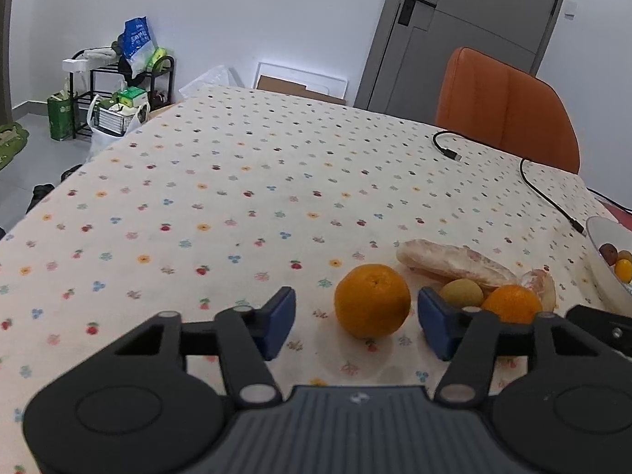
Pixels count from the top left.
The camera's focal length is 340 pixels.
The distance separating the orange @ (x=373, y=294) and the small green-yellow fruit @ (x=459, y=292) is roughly 6.2 centimetres.
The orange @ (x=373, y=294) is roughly 3.7 centimetres across.
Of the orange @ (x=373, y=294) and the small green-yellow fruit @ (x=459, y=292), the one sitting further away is the small green-yellow fruit.
